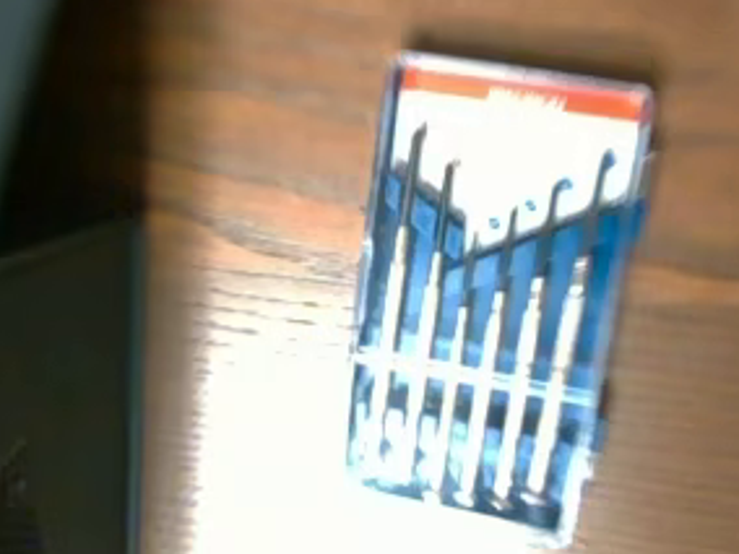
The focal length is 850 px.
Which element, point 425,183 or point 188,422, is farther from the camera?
point 188,422

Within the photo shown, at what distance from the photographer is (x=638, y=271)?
0.235 meters

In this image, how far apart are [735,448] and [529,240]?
0.086 metres

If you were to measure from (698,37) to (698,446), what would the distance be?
11.7cm

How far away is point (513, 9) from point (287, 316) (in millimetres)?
113

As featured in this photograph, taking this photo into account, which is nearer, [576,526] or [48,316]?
[48,316]

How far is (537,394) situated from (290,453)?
0.268ft

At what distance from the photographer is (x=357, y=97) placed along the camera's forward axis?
24.1 centimetres

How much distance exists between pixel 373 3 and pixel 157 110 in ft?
0.240

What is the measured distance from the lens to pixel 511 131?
23.1cm

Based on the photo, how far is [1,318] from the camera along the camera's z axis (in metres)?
0.206

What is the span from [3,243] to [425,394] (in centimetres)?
12.3

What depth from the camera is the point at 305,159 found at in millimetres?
249

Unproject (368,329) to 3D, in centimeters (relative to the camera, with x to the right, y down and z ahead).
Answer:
(0.0, 1.5, 25.4)

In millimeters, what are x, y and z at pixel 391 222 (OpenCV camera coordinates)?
(7, -16, 243)

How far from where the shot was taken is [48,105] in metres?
0.263

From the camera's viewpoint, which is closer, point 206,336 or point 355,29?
point 355,29

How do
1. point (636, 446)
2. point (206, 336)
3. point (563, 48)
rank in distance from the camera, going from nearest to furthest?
1. point (563, 48)
2. point (636, 446)
3. point (206, 336)

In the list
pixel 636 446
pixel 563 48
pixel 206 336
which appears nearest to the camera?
pixel 563 48

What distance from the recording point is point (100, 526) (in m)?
0.272

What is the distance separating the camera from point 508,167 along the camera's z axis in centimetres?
23.3

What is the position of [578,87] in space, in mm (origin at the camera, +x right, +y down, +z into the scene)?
(57, -52, 224)

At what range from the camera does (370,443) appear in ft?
0.871
